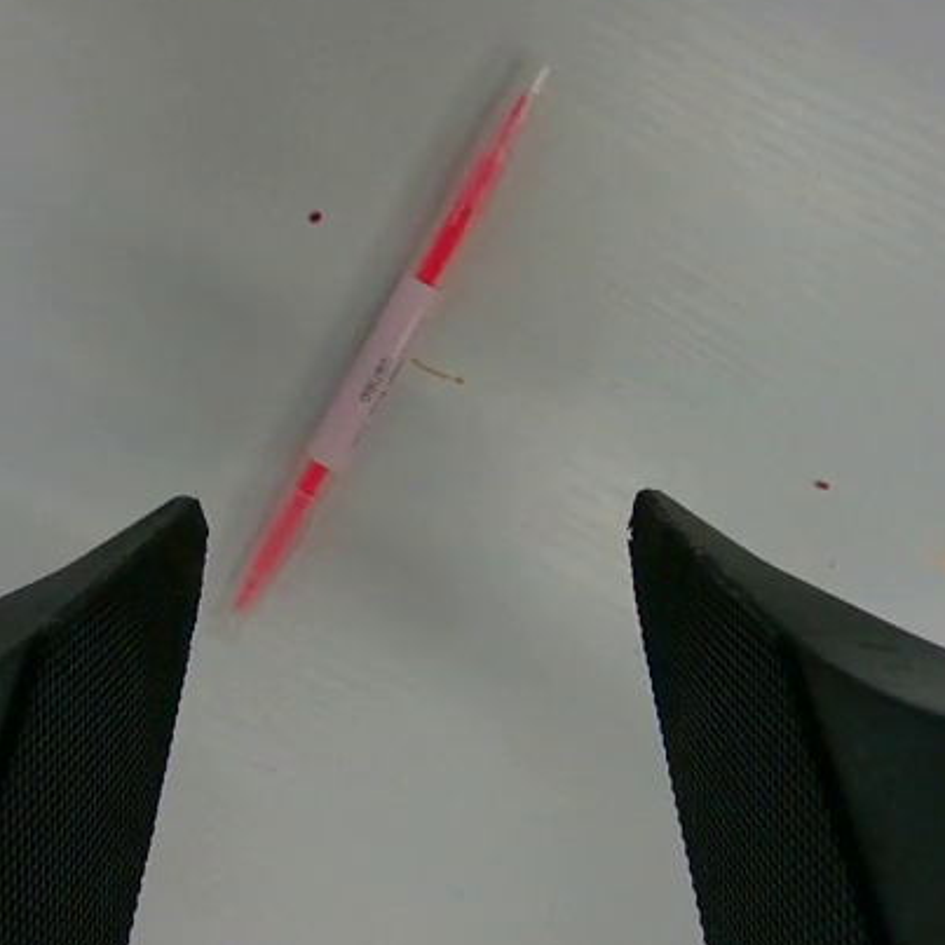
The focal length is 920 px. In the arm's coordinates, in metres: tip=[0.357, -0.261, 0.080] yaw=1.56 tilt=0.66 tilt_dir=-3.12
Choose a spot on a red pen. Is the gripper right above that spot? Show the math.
Red pen: at (416, 296)
Going straight down, the gripper lands at: (421, 412)
Offset right in the picture ≈ -0.001 m
Offset up in the picture ≈ 0.027 m
Picture right, in the arm's axes = (cos(yaw), sin(yaw)) = (cos(1.56), sin(1.56)) = (0.011, 1.000)
Picture up, in the arm's axes = (-sin(yaw), cos(yaw)) = (-1.000, 0.011)
Move = offset right × picture right + offset up × picture up = -0.001 × (0.011, 1.000) + 0.027 × (-1.000, 0.011) = (-0.027, -0.001) m
New position = tip + move = (0.357, -0.261) + (-0.027, -0.001) = (0.330, -0.262) m
Distance to move = √((-0.027)² + (-0.001)²) = 0.027 m
Lined up (within 0.02 m)? 0.027 ≥ 0.02, so no
